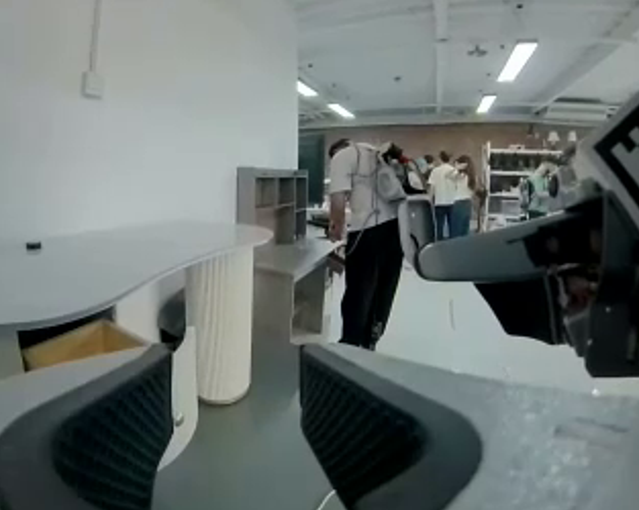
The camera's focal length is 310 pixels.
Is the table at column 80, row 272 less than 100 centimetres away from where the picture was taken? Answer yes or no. yes
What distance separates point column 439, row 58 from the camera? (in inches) Close to 131.3 inches.
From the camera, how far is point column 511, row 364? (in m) 2.307 metres or so.
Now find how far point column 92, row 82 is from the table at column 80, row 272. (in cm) Somewhere around 77.5 centimetres.
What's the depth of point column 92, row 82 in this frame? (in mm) That's 818 millimetres.
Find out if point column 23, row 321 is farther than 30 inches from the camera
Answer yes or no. no
